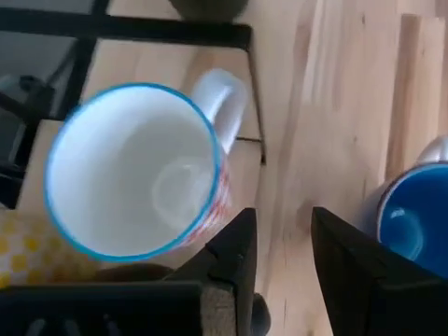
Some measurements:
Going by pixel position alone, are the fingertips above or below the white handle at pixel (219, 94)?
Below
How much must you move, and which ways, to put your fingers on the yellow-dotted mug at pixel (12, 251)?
13.9 cm to the left, then 4.0 cm down, then 3.6 cm forward
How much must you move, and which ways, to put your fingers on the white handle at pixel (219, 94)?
3.0 cm to the left, then 3.6 cm up, then 6.5 cm forward
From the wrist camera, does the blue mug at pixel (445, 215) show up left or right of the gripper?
Right
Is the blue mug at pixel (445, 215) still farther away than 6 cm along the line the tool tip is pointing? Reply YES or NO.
YES
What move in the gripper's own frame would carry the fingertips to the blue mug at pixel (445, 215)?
13.1 cm to the right, then 5.7 cm down, then 10.6 cm forward
